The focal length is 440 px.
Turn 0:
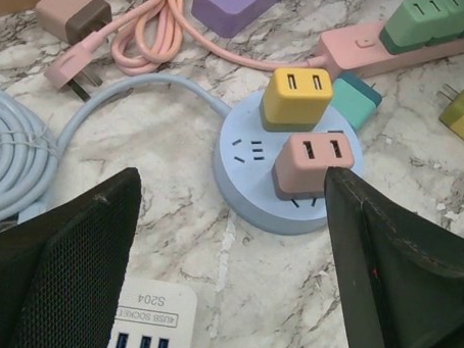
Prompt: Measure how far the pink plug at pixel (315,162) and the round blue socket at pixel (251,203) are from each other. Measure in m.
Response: 0.056 m

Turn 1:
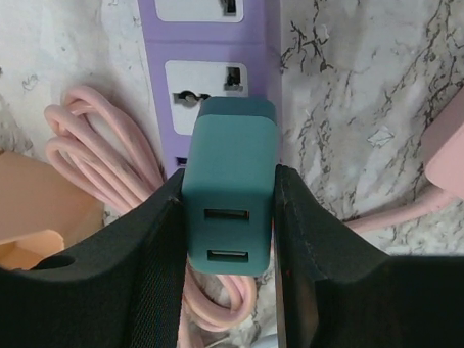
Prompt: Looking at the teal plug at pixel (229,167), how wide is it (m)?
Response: 0.024 m

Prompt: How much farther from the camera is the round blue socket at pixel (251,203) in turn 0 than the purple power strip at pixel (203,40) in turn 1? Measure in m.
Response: 0.126 m

